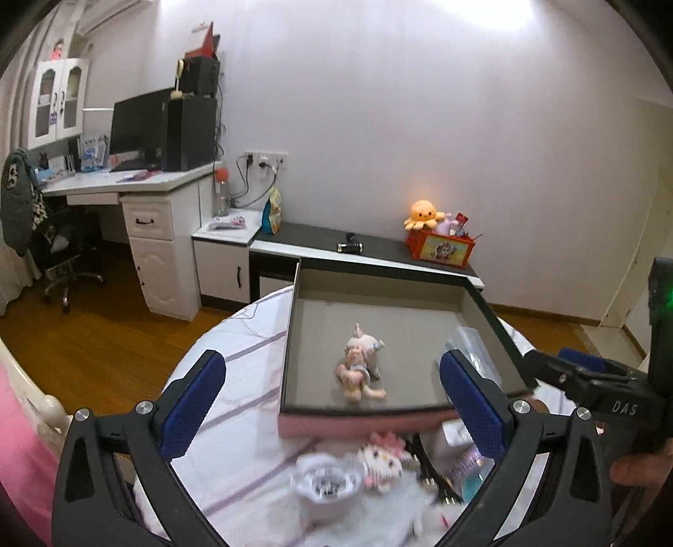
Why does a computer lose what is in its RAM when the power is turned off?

Ordinary RAM is volatile, so it needs constant power to keep its data.

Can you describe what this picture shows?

A gripper with two blue-padded fingers reaches toward a table holding an open box with a small figurine inside, in a room with a desk and white walls.

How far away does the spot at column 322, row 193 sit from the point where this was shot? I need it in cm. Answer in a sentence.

Its depth is about 135.7 cm.

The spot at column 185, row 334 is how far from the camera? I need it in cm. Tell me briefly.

114.0 cm or so.

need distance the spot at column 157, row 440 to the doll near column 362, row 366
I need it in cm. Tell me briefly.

About 20.9 cm apart.

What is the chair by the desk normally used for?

Sitting on

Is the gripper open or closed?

Open

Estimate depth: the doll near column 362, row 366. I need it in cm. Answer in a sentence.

The doll near column 362, row 366 sits about 23.9 cm away.

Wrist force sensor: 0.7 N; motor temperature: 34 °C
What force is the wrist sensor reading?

The wrist force sensor reads 0.7 N.

